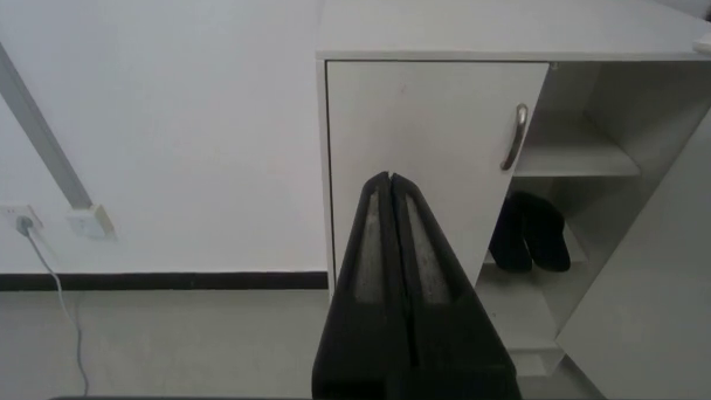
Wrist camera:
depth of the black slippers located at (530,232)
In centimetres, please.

75.3 cm.

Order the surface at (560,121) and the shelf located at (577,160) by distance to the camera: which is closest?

The shelf located at (577,160).

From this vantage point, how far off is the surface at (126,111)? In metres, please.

0.723 m.

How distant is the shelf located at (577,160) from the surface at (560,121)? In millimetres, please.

132 mm.

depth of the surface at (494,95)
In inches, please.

16.6 in.

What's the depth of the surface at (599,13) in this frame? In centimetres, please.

51.7 cm.

